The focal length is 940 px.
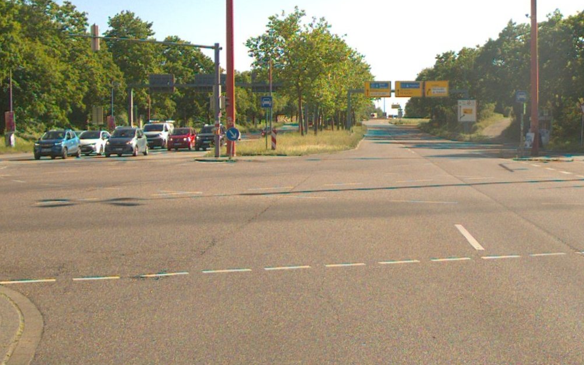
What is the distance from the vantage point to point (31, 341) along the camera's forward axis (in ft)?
23.9

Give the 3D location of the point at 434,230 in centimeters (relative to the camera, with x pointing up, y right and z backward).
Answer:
(-70, 218, -1438)

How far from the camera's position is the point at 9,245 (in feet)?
42.4

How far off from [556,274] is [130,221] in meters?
7.92

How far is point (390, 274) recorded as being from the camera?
10.3 metres

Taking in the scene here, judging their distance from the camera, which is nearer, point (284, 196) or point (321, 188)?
point (284, 196)

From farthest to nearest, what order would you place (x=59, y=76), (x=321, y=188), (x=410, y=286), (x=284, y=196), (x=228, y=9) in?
(x=59, y=76) → (x=228, y=9) → (x=321, y=188) → (x=284, y=196) → (x=410, y=286)

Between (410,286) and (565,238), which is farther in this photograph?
(565,238)

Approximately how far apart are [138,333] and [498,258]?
534 centimetres

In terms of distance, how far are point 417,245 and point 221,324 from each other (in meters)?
5.26

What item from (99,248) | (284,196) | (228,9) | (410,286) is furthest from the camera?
(228,9)

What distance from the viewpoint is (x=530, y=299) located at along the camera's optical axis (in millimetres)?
8659

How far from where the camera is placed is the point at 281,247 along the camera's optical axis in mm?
12548

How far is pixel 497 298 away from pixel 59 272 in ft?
16.0

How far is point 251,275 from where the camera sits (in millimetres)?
10382

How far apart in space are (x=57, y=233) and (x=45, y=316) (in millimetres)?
6110

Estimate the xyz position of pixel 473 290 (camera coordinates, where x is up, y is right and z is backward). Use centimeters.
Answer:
(-101, 178, -922)

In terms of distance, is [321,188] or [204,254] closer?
[204,254]

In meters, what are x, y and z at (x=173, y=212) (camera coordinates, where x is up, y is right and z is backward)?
(-0.51, -2.16, -17.64)

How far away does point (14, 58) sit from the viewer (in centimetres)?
6977

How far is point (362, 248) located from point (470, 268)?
1928 mm

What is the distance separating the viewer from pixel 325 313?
8.16m

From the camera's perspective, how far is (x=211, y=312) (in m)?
8.40
